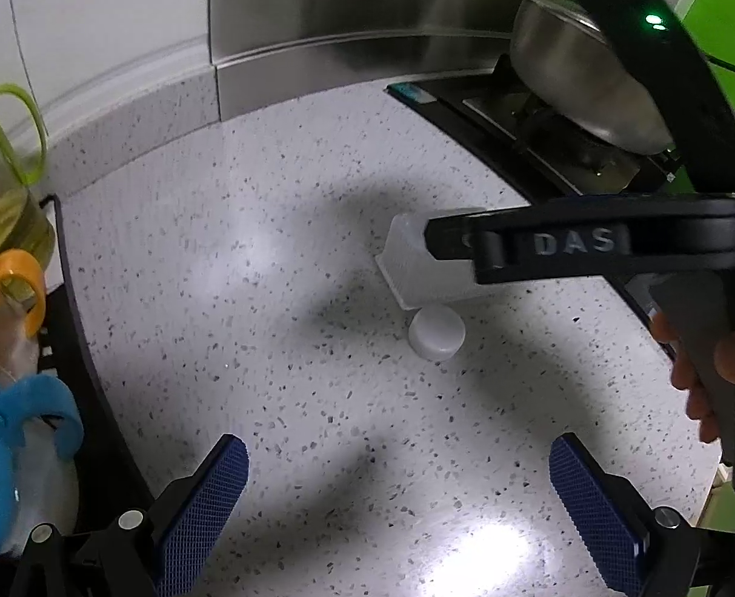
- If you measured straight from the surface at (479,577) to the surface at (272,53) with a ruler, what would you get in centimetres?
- ~42.8 centimeters
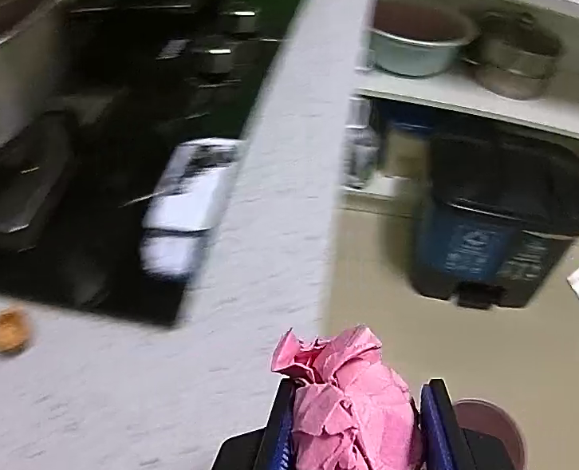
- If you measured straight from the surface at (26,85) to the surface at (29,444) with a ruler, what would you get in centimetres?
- ~26.1 centimeters
